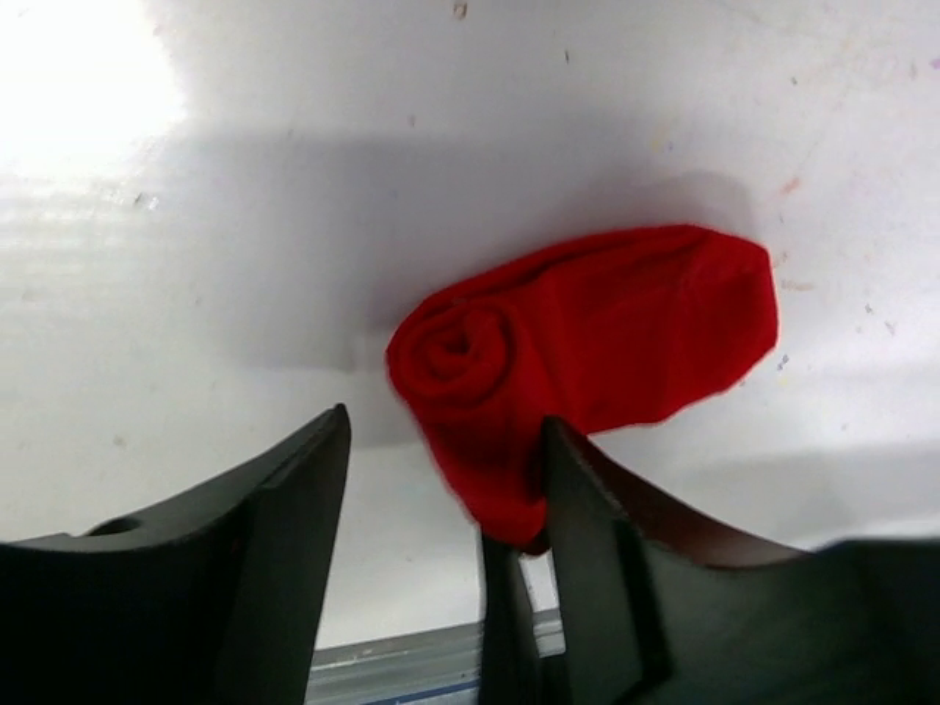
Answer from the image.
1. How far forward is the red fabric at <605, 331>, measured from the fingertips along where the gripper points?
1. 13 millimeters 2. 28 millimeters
2
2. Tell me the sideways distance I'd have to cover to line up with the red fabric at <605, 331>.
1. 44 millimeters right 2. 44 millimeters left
1
